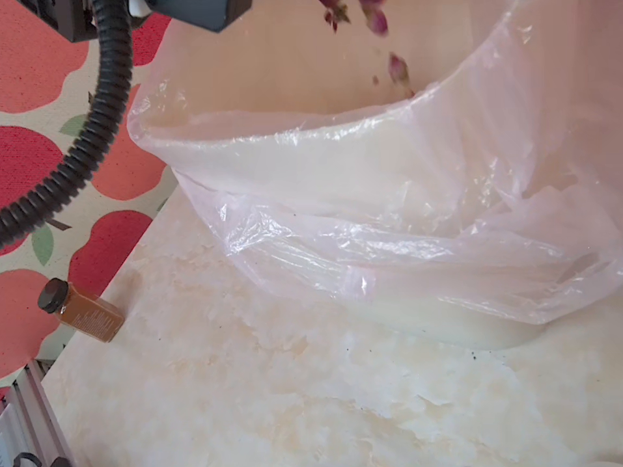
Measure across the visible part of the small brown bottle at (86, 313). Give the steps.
True size ≈ 11.2 cm
Edge pixels: (42, 290), (118, 329)
Apparent size = sqrt((118 - 42)^2 + (329 - 290)^2) = 85 px
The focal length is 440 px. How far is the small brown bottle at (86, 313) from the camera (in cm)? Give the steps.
Distance from the camera = focal length * true size / apparent size = 440 * 11.2 / 85 = 58.0 cm
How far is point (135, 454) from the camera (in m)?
0.500
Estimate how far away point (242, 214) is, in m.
0.215
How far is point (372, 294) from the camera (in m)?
0.206
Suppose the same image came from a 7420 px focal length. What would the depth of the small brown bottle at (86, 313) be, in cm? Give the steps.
Distance from the camera = focal length * true size / apparent size = 7420 * 11.2 / 85 = 977.7 cm
